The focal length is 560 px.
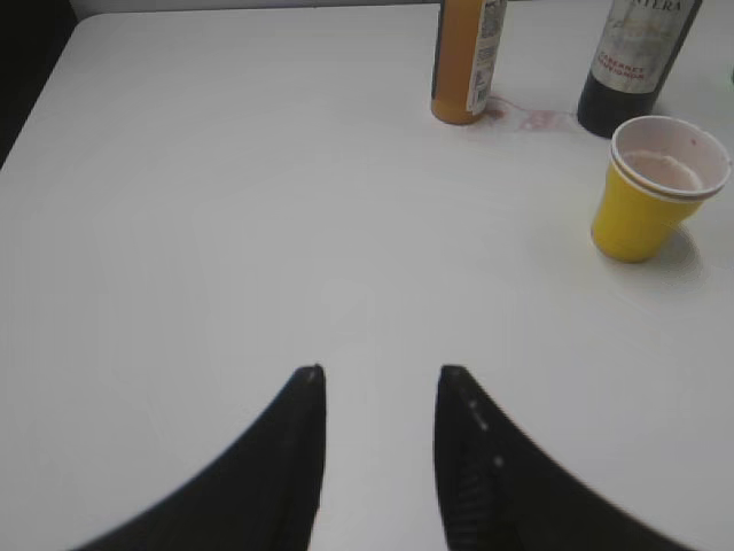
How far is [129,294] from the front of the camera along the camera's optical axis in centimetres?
38.1

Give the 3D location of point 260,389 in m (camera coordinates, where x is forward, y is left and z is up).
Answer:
(0.337, 0.066, -0.079)

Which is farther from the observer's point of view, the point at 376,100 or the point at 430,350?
the point at 376,100

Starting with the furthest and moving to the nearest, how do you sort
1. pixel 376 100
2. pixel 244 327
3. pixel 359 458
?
pixel 376 100
pixel 244 327
pixel 359 458

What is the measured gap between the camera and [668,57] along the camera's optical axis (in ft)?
1.421

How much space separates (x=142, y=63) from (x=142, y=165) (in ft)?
0.513

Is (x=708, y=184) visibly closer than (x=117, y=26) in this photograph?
Yes

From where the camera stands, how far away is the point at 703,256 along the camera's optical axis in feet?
1.335

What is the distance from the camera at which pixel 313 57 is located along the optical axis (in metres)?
0.571

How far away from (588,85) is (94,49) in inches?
18.90

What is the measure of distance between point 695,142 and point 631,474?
0.218 meters

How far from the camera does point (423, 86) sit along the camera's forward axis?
541 mm

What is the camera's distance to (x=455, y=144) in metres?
0.486

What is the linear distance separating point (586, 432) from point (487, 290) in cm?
10.7

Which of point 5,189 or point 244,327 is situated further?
point 5,189

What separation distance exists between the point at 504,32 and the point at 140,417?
0.513 meters

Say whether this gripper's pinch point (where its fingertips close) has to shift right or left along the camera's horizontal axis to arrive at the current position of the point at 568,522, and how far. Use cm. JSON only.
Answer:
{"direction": "right", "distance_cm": 2.1}

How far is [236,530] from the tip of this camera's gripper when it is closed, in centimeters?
5.9

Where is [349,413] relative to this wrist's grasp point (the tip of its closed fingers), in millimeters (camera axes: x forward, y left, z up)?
(208, 15, -58)

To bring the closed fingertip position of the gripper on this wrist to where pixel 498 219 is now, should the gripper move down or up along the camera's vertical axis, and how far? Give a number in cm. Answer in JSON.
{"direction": "up", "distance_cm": 6.1}

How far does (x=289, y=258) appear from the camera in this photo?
40.2 centimetres

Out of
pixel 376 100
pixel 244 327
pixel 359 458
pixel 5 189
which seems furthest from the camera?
pixel 376 100

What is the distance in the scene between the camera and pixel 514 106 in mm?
523

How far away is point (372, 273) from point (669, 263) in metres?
0.210

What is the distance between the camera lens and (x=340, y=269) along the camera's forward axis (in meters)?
0.396

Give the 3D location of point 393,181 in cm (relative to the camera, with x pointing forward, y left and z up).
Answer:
(45.6, -1.9, 6.2)

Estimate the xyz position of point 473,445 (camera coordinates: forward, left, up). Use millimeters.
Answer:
(86, -16, -29)
